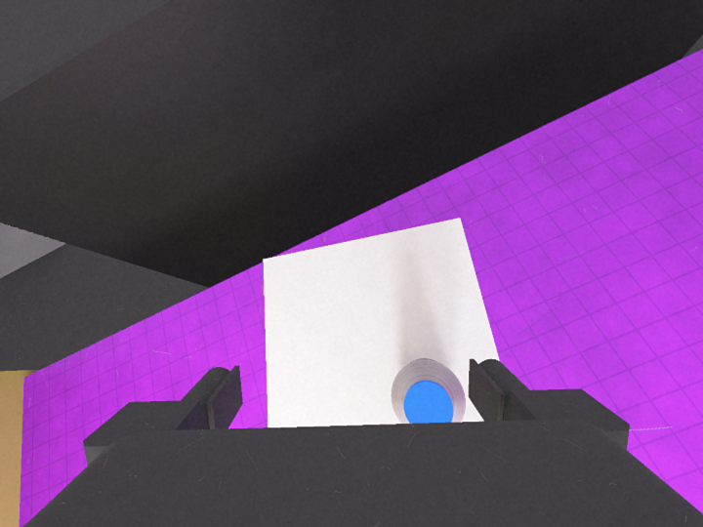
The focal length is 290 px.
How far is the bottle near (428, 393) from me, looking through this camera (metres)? The bottle near (428, 393) sits about 0.184 m away.
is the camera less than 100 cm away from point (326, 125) yep
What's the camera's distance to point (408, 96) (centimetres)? 61.8 cm from the camera.
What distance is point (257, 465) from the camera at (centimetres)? Estimated at 6.1 cm.
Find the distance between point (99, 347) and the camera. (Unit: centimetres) The camera is 42.9 cm from point (99, 347).
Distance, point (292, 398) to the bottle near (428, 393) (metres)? I'd say 0.213 m.
